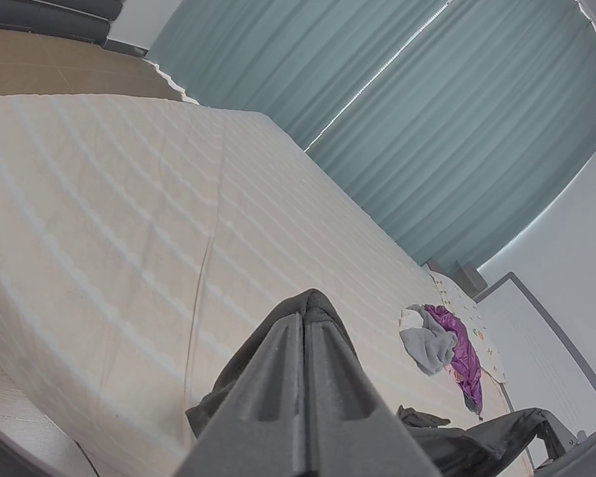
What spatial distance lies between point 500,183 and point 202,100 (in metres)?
2.399

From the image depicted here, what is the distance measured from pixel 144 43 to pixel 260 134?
160.4 cm

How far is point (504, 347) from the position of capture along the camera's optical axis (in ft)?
3.971

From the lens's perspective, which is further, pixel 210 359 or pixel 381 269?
pixel 381 269

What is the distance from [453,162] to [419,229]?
1.832 ft

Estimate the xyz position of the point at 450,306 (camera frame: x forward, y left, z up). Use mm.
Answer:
(1313, -853, -409)

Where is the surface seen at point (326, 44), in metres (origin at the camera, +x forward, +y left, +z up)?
(1.400, -0.192, 1.296)

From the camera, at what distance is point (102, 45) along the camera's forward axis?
123.1 centimetres

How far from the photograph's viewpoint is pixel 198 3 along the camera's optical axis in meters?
1.397

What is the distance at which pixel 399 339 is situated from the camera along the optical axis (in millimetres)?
725

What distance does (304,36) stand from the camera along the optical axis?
140.3 centimetres

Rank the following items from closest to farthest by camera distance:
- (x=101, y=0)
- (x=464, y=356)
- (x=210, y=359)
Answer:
(x=210, y=359) → (x=464, y=356) → (x=101, y=0)

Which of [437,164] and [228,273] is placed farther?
[437,164]

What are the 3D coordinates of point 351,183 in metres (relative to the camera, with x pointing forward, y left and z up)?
(1.788, -0.386, 0.390)

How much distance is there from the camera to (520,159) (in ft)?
4.704

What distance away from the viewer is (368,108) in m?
1.535

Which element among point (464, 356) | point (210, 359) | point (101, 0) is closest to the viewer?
point (210, 359)

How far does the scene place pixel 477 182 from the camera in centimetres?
158.6

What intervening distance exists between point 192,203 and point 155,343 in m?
0.281

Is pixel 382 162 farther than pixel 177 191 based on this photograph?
Yes

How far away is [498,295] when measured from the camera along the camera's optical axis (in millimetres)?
1488

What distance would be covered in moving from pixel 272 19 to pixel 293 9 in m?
0.170

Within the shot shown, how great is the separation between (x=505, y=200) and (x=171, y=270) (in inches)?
85.79
